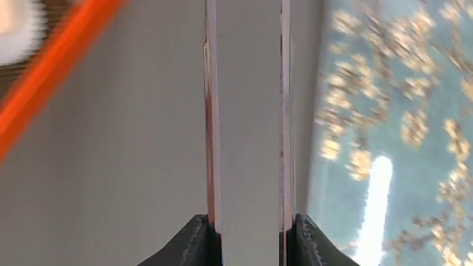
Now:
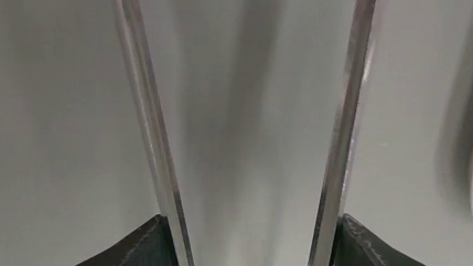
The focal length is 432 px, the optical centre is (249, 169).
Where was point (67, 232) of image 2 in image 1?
out of view
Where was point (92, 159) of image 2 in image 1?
out of view
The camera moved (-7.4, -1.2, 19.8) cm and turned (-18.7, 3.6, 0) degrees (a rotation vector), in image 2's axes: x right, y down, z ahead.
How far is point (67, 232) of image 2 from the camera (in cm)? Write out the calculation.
In image 1: out of view, so can't triangulate
Estimated depth ≈ 17.5 cm
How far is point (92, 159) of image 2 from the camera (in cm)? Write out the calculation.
In image 1: out of view, so can't triangulate
Estimated depth ≈ 16.4 cm
